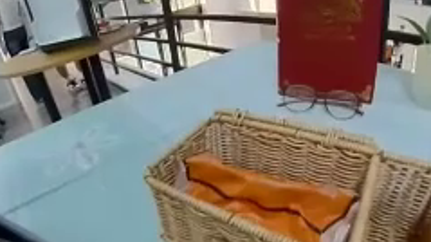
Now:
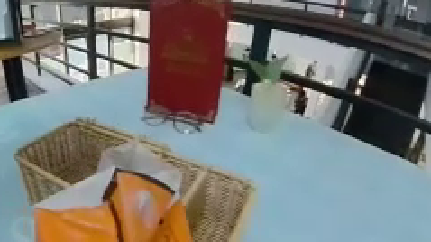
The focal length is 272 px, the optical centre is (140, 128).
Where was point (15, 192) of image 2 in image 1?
[138, 223]
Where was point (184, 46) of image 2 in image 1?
[327, 2]
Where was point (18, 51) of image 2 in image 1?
[96, 49]
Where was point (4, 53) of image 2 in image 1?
[81, 53]
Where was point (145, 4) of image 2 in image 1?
out of view
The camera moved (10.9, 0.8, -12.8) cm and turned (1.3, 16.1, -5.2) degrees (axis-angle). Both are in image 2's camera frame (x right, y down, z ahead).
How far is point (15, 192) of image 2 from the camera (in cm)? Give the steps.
Match in image 1: (138, 223)
Lens distortion: too large to triangulate
Estimated depth ≈ 42.0 cm
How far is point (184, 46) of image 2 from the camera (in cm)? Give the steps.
Match in image 1: (327, 2)
Lens distortion: too large to triangulate
Estimated depth ≈ 56.0 cm
